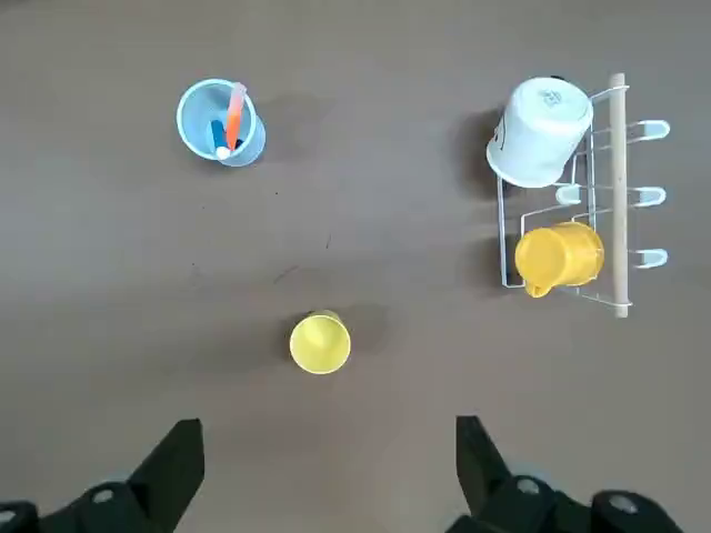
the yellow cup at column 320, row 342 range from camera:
59.6 centimetres
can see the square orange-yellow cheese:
No
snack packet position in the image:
Not visible
